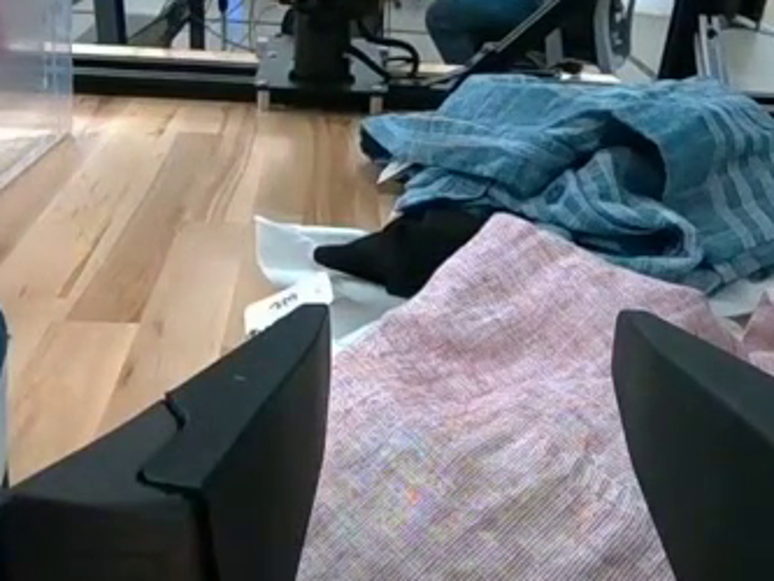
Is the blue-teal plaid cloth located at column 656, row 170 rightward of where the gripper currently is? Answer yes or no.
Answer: Yes
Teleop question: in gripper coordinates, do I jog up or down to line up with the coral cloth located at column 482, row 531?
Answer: Down
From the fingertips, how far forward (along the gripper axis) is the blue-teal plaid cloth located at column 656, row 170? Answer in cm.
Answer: Approximately 34.6 centimetres
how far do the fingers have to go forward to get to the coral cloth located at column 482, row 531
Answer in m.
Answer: Approximately 0.076 metres
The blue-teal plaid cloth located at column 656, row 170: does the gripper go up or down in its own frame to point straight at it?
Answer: Down
